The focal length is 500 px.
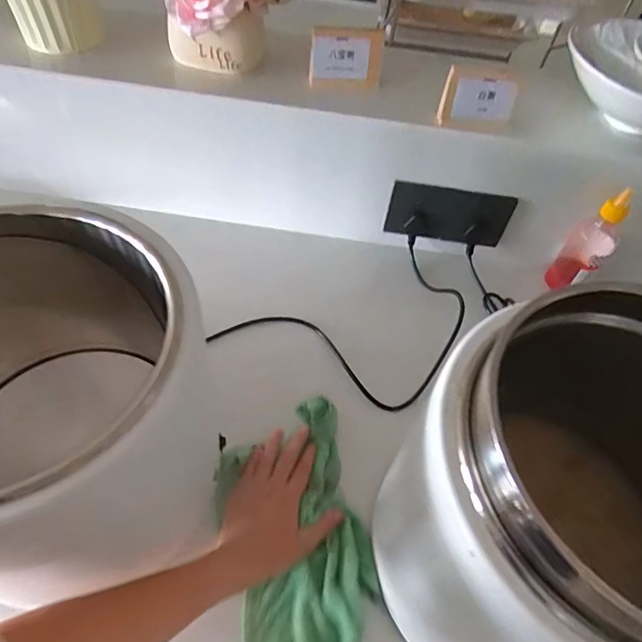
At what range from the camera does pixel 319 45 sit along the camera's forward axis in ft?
2.06

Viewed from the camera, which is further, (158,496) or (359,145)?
(359,145)

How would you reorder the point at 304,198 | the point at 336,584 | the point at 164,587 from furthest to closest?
the point at 304,198 → the point at 336,584 → the point at 164,587

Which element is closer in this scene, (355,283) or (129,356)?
(129,356)

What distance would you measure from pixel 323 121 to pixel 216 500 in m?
0.48

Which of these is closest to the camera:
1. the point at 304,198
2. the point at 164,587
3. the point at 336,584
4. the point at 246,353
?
the point at 164,587

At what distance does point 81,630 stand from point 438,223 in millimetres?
626

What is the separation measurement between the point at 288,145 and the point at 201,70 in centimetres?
14.7

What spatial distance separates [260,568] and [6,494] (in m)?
0.25

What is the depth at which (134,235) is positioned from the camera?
1.328 ft

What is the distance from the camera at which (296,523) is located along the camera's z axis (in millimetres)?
496

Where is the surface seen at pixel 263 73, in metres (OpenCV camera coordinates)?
(-0.077, -0.334, 0.680)

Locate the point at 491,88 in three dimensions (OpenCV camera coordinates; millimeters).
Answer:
(206, -282, 609)

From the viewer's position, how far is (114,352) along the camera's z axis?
0.56m

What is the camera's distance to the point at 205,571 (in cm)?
43.0

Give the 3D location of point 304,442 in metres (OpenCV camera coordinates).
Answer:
(-0.019, 0.136, 0.566)

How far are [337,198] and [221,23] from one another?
0.29 meters

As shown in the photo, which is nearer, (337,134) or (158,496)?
(158,496)

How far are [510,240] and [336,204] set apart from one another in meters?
0.27

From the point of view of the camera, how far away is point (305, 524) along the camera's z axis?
49.7 cm

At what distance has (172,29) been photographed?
0.60 metres

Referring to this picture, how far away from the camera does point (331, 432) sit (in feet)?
1.90

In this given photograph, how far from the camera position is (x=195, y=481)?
1.652 ft
